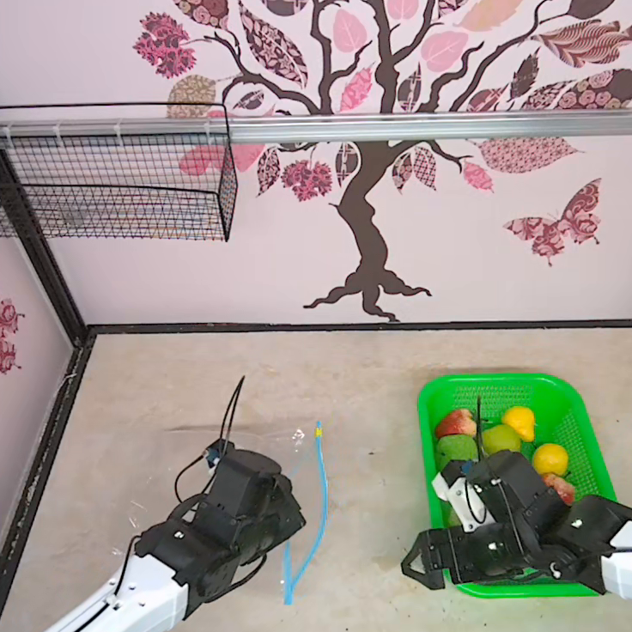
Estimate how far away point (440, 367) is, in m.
1.170
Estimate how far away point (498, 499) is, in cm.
65.2
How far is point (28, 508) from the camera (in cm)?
105.9
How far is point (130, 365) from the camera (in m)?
1.202
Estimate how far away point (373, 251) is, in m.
1.159
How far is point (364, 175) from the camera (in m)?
1.041
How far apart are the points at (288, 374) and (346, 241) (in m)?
0.267
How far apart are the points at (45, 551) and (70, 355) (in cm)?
45.6
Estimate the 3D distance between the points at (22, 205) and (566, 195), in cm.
92.0
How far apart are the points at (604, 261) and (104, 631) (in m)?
1.074
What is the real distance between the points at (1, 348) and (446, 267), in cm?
79.6
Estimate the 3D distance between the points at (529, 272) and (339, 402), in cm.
44.2
